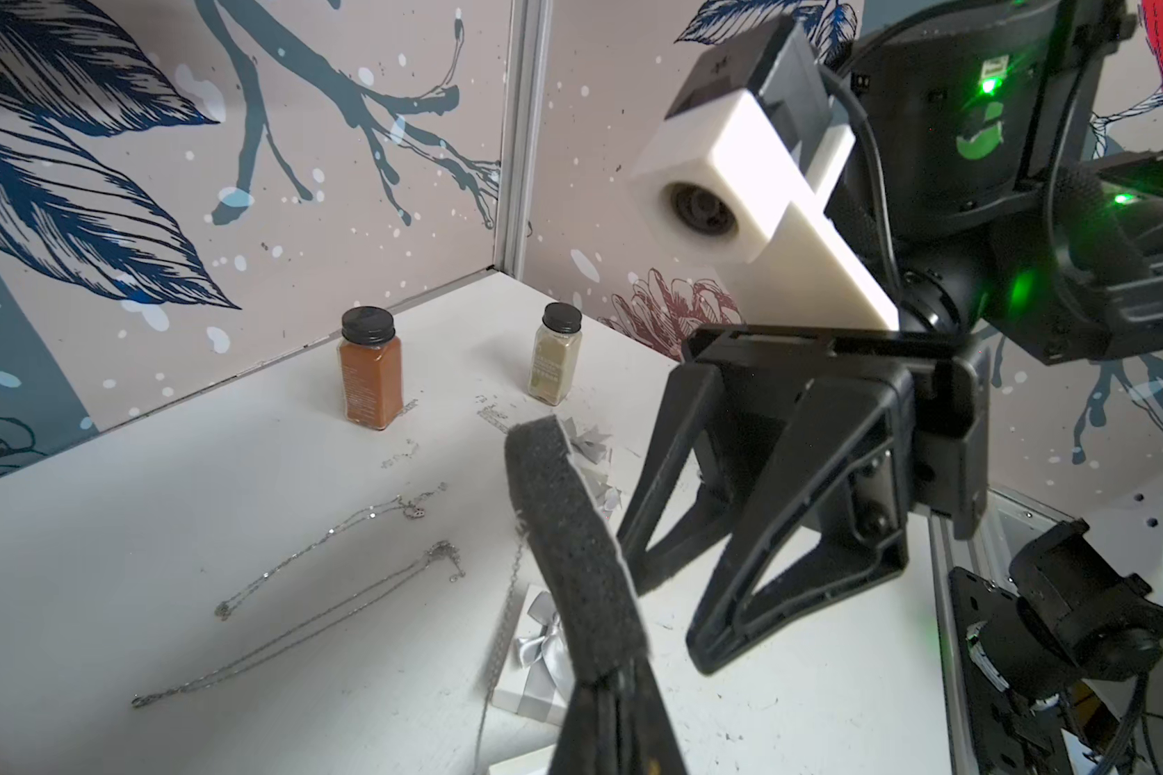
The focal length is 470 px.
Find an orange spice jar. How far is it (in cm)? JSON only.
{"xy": [371, 345], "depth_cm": 41.4}
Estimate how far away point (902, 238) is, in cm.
17.8
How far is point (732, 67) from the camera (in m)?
0.11
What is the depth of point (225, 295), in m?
0.47
